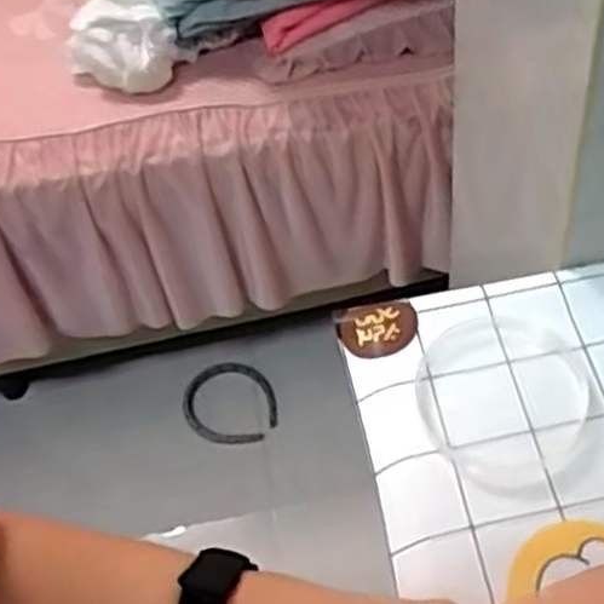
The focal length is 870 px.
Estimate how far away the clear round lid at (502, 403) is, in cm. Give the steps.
Endpoints: (416, 401), (591, 401)
True size: about 10.3 cm
Size in pixels = 591 - 416 = 175 px
Depth = focal length * true size / size in pixels = 870 * 10.3 / 175 = 51.2 cm
